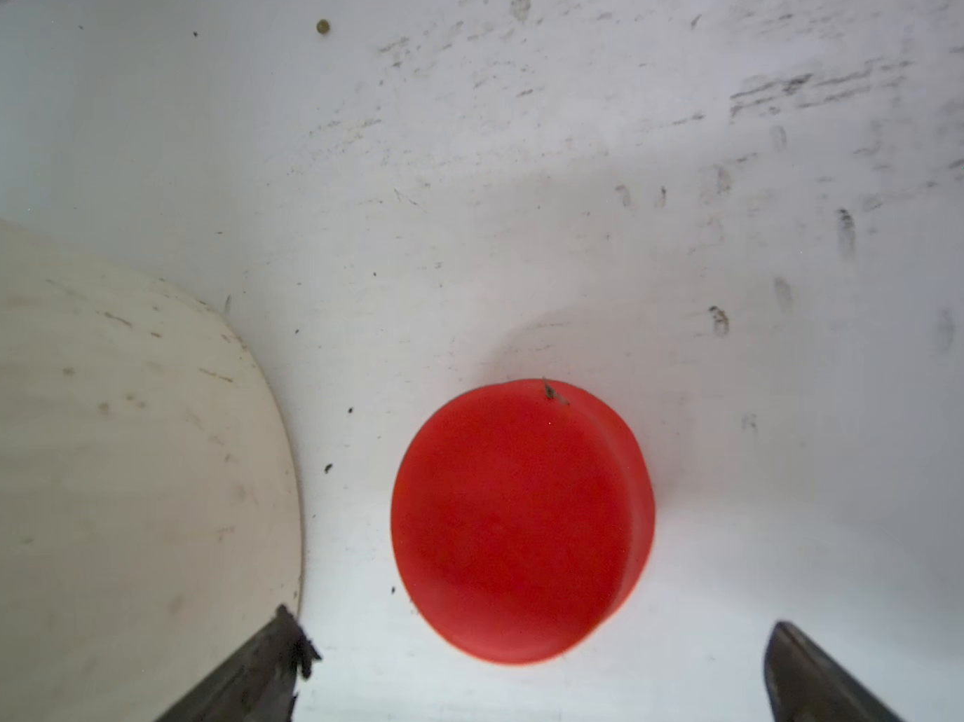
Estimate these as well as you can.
Q: What two moves in the plane at right angles to the fingers would put the TCP in line with the loose red cap located at (x=520, y=518)? (Unit: mm)
A: Left: 2mm / up: 8mm
Q: How much does the wrist need to advance for the fingertips to be even with the loose red cap located at (x=520, y=518)?
A. 14mm
B. 7mm
C. 4mm
D. 27mm
A: D. 27mm
